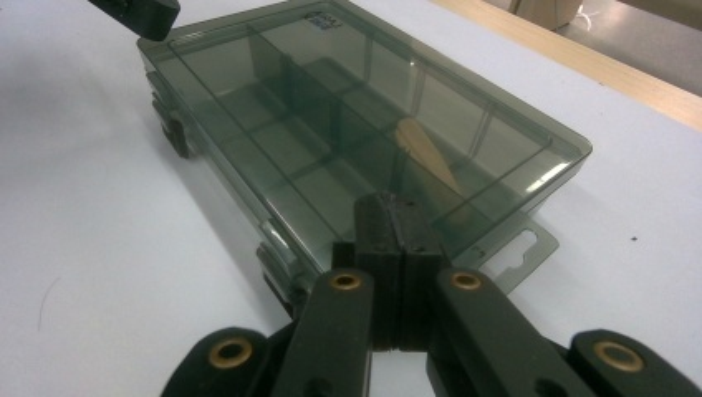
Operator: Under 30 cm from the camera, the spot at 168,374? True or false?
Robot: true
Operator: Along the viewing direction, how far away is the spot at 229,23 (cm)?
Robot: Looking through the camera, the spot at 229,23 is about 22.0 cm away.
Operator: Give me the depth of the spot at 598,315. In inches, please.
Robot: From the viewpoint of this photo, the spot at 598,315 is 6.1 in away.
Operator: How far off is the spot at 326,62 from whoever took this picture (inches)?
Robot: The camera is separated from the spot at 326,62 by 10.7 in.
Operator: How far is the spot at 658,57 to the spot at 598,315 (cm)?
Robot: Measured in 3D, the distance from the spot at 658,57 to the spot at 598,315 is 212.6 cm.
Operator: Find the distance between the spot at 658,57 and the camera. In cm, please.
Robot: The range from the camera to the spot at 658,57 is 166.2 cm.
